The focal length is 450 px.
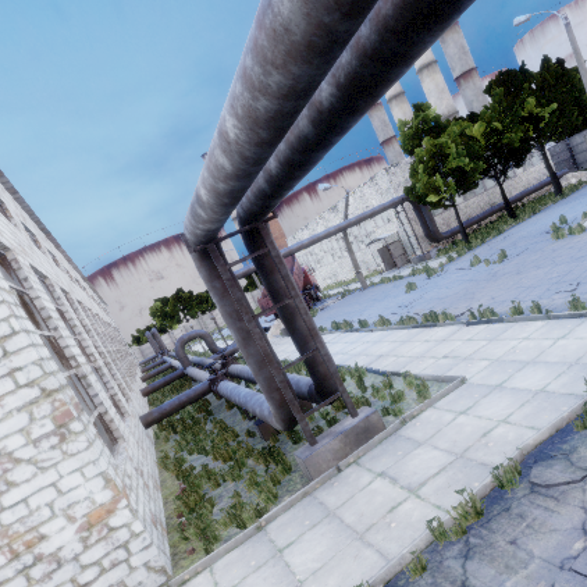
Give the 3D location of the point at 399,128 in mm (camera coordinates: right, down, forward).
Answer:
(7301, -10918, 30128)

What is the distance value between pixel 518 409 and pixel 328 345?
13.5 metres

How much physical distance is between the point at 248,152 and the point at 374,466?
19.1 feet

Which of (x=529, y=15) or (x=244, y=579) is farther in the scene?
(x=529, y=15)

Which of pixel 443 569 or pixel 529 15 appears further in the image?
pixel 529 15

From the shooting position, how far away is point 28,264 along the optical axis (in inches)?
485

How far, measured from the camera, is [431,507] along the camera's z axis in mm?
5761

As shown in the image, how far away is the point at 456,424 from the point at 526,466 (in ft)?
6.62

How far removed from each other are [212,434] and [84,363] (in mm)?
4581

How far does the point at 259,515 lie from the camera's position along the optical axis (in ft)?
25.5

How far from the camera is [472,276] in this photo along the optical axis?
19824 mm

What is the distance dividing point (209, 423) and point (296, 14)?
632 inches

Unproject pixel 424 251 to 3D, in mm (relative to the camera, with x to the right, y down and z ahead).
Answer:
(11053, -3422, 36246)

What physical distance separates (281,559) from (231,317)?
4187mm

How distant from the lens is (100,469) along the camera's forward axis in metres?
7.37

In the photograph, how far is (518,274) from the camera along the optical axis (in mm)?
15917

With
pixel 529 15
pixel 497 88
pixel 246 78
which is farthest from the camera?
pixel 497 88

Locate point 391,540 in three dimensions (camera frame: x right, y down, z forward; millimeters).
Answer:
(1310, 3274, 5534)

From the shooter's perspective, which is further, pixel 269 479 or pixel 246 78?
pixel 269 479

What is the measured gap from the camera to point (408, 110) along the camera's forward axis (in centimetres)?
5903

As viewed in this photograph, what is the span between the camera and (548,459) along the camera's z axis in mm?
5458

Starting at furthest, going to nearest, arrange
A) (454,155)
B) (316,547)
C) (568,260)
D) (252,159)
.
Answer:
(454,155), (568,260), (316,547), (252,159)

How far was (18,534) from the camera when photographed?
6.94 meters
